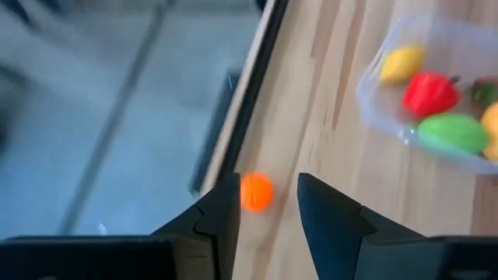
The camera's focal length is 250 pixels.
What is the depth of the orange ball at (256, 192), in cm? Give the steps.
Physical span ≈ 5.6 cm
Edge pixels: (256, 173), (256, 211)
Apparent span = 211 − 173 = 38 px
Depth = focal length × physical span / apparent span = 250 × 5.6 / 38 = 36.8 cm
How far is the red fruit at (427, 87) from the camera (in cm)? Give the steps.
Physical span ≈ 5.5 cm
Edge pixels: (423, 72), (435, 113)
Apparent span = √((435 − 423)² + (113 − 72)²) = 43 px
Depth = focal length × physical span / apparent span = 250 × 5.5 / 43 = 32.0 cm
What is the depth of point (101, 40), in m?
1.897
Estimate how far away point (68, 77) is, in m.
1.889
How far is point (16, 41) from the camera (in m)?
2.247
